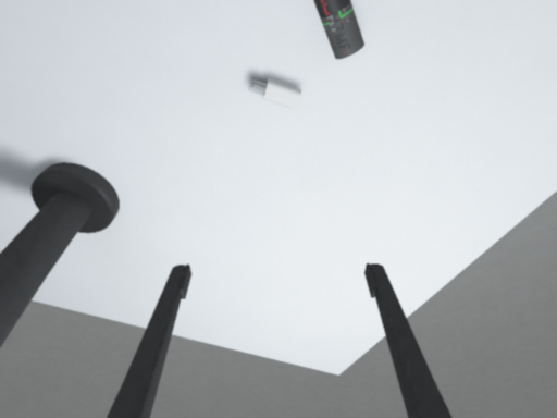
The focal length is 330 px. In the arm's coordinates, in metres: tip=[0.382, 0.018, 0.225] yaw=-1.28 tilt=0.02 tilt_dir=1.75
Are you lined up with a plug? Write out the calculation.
Plug: pixel (276, 91)
Going straight down, the gripper lands at: (281, 103)
Gap right in the picture ≈ -0.005 m
Gap up in the picture ≈ 0.016 m
Picture right, in the arm's axes = (cos(yaw), sin(yaw)) = (cos(-1.28), sin(-1.28)) = (0.287, -0.958)
Picture up, in the arm's axes = (-sin(yaw), cos(yaw)) = (0.958, 0.287)
Move = gap right × picture right + gap up × picture up = -0.005 × (0.287, -0.958) + 0.016 × (0.958, 0.287) = (0.014, 0.009) m
Target = tip + move = (0.382, 0.018) + (0.014, 0.009) = (0.396, 0.027) m
Distance to move = √(0.014² + 0.009²) = 0.017 m
Lined up (within 0.02 m)? 0.017 < 0.02, so yes
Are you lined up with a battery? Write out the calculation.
Battery: pixel (341, 26)
Going straight down, the gripper lands at: (281, 103)
Gap right in the picture ≈ 0.046 m
Gap up in the picture ≈ 0.070 m
Picture right, in the arm's axes = (cos(yaw), sin(yaw)) = (cos(-1.28), sin(-1.28)) = (0.287, -0.958)
Picture up, in the arm's axes = (-sin(yaw), cos(yaw)) = (0.958, 0.287)
Move = gap right × picture right + gap up × picture up = 0.046 × (0.287, -0.958) + 0.070 × (0.958, 0.287) = (0.080, -0.024) m
Target = tip + move = (0.382, 0.018) + (0.080, -0.024) = (0.462, -0.006) m
Distance to move = √(0.080² + (-0.024)²) = 0.084 m
Lined up (within 0.02 m)? 0.084 ≥ 0.02, so no
